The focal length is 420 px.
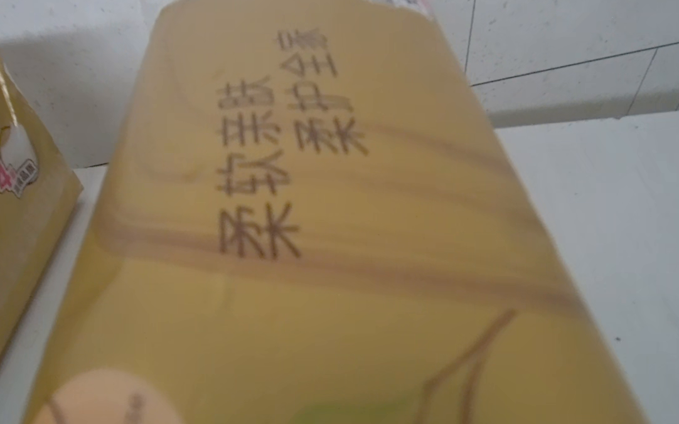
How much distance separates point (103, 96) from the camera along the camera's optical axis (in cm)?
23.1

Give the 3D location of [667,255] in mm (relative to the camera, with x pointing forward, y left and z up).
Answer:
(142, -110, -14)

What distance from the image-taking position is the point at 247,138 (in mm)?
70

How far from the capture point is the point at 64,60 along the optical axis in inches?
8.55

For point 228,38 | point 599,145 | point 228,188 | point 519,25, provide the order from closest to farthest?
point 228,188 < point 228,38 < point 599,145 < point 519,25

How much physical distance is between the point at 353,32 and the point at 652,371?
4.64 inches

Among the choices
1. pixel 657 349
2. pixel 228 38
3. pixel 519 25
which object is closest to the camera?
pixel 228 38

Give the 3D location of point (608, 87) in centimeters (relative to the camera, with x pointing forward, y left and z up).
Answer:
(28.2, -17.1, 7.2)

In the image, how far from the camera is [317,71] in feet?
0.28

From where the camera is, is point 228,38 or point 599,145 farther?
point 599,145

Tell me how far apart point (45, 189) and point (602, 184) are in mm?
219

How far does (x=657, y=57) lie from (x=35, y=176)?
33.9 centimetres

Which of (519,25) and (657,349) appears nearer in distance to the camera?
(657,349)

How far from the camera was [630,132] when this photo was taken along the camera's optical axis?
18.5cm

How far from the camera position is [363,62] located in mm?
88

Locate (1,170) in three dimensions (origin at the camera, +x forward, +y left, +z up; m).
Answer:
(0.149, 0.118, 0.013)

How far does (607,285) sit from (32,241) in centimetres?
20.6

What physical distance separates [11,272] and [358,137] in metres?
0.15

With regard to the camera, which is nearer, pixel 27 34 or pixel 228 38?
pixel 228 38

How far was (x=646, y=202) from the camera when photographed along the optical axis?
0.520ft

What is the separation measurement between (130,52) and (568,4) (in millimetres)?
230

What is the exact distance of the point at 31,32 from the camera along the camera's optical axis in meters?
0.21

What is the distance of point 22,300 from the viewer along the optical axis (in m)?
0.15
